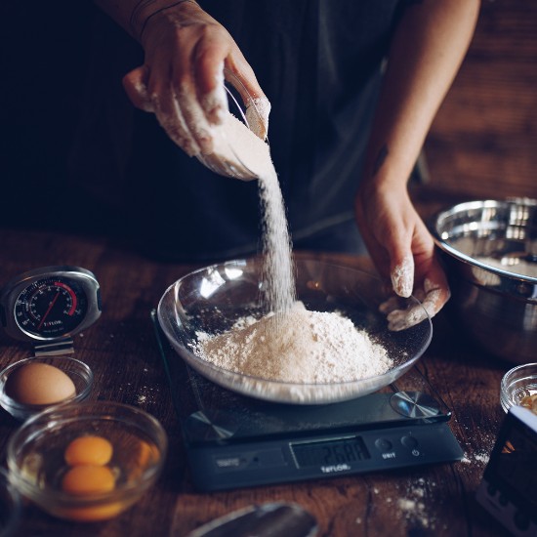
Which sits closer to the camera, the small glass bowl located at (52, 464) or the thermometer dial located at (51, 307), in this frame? the small glass bowl
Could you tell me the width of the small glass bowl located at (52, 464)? 0.105 m
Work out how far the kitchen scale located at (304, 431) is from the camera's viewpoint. 0.661 m
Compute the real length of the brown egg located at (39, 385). 0.048 m
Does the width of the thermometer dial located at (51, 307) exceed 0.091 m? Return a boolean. false
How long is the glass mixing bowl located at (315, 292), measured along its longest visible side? 0.232 m
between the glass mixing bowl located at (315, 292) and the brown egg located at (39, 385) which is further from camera the glass mixing bowl
